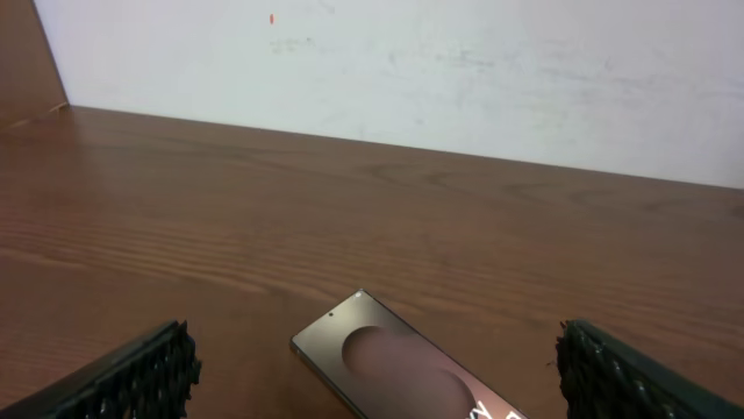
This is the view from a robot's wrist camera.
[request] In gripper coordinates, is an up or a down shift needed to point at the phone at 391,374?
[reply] down
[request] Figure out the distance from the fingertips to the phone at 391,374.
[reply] 0.181 meters
